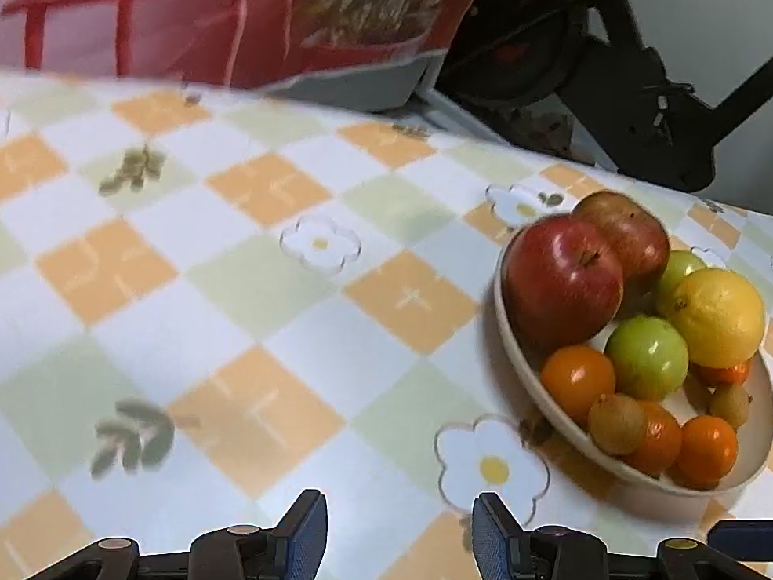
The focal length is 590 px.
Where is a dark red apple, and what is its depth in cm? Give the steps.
Pixel: (560, 273)
Opposite edges: (531, 224), (589, 339)
Span in the image = √((589 − 531)² + (339 − 224)²) = 129 px
Actual span ≈ 6.3 cm
Depth = focal length × actual span / span in the image = 590 × 6.3 / 129 = 28.8 cm
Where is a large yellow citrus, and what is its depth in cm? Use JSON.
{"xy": [716, 308], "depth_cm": 27.5}
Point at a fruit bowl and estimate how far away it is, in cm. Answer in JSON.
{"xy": [756, 436], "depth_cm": 30.0}
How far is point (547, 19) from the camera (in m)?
1.096
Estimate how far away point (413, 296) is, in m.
0.308
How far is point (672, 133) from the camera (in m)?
1.075
